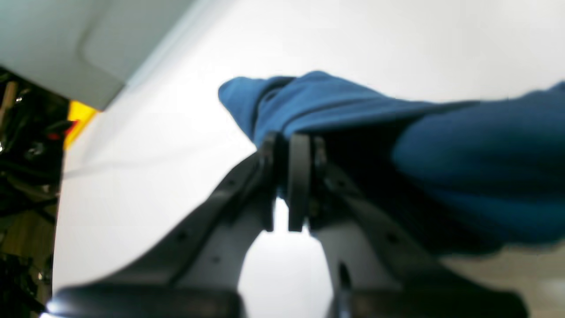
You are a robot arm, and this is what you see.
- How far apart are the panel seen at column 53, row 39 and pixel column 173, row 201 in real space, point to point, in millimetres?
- Roughly 457 millimetres.
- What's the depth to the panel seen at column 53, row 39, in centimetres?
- 47.3 centimetres from the camera.
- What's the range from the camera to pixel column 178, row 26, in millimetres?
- Roughly 564 millimetres.
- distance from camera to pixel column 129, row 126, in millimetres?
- I'd say 511 millimetres.
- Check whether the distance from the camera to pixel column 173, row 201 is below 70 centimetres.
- Yes.
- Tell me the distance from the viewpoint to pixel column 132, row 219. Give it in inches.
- It's roughly 14.7 inches from the lens.
